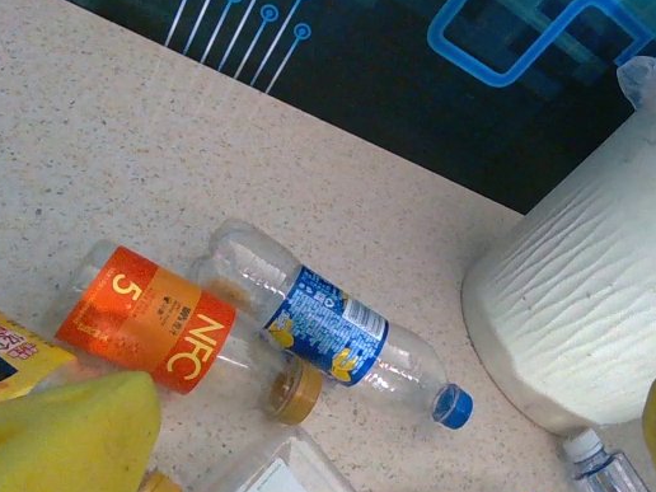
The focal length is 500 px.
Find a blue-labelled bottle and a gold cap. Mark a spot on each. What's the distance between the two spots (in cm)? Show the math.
Blue-labelled bottle: pixel (369, 352), depth ≈ 34.2 cm
Gold cap: pixel (295, 390), depth ≈ 30.6 cm
Difference across the image ≈ 4.6 cm
Depth difference = 34.2 − 30.6 = 3.6 cm
Straight-line distance = √(difference across the image² + depth difference²) = √(4.6² + 3.6²) = 5.8 cm
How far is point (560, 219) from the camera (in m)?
0.45
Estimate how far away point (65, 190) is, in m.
0.34
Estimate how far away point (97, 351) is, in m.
0.26
